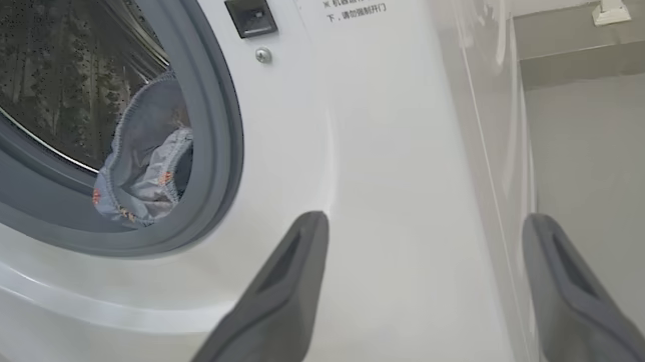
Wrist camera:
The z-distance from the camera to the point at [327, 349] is 414 mm.
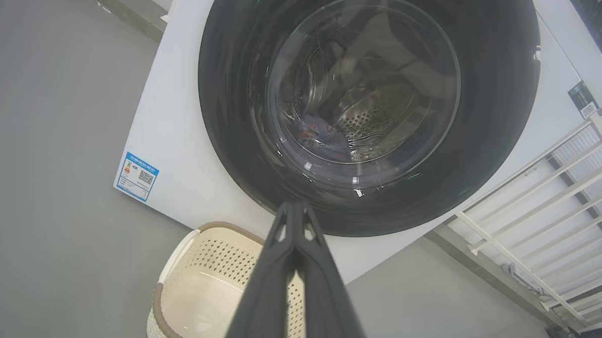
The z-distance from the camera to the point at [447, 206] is 433 mm.
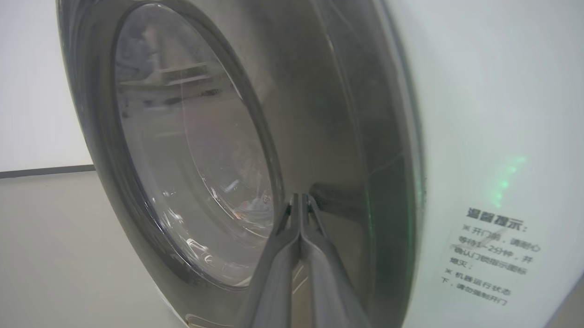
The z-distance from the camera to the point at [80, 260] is 772 mm.
